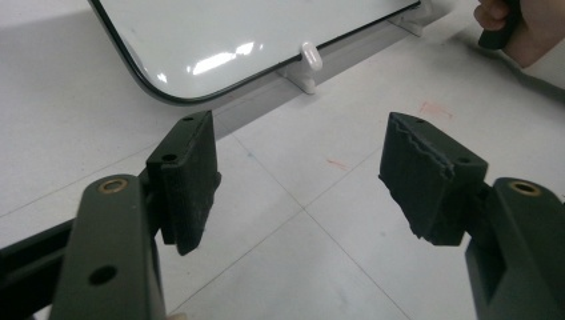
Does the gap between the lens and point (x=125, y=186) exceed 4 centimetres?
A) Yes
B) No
A
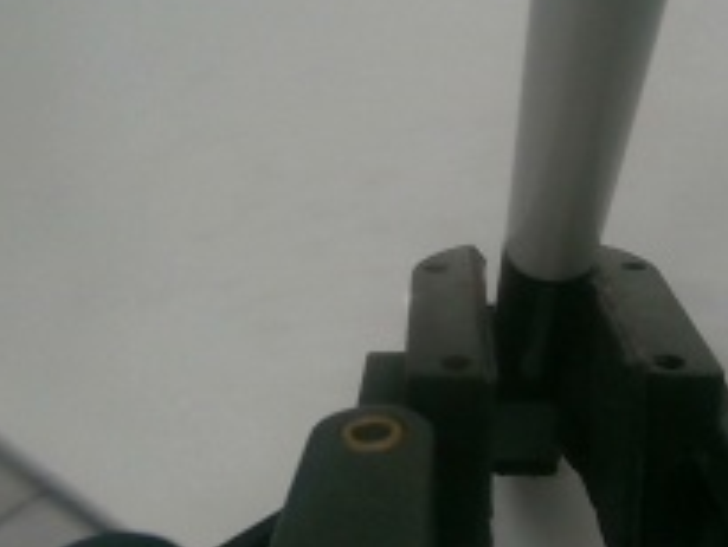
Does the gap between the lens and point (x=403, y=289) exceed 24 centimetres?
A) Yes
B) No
B
